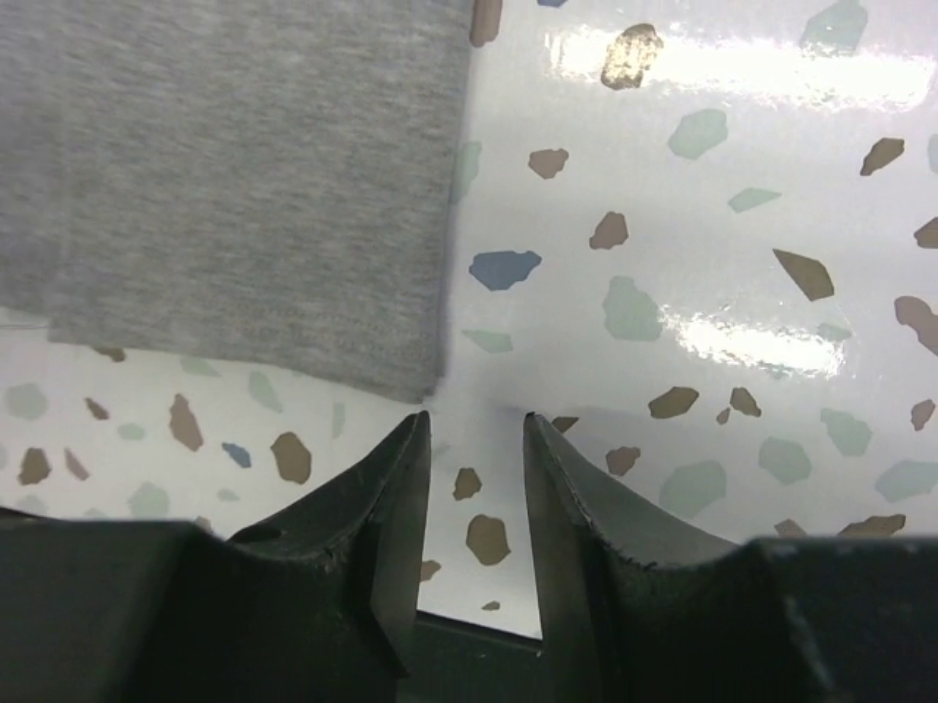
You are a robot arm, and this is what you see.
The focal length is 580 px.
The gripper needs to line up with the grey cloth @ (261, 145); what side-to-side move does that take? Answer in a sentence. The TCP must translate sideways to align with the grey cloth @ (261, 145), by 6.0 cm to the left.
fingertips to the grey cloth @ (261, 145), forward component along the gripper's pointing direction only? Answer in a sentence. Measured along the approach axis, the fingertips are short of the grey cloth @ (261, 145) by 6.8 cm.
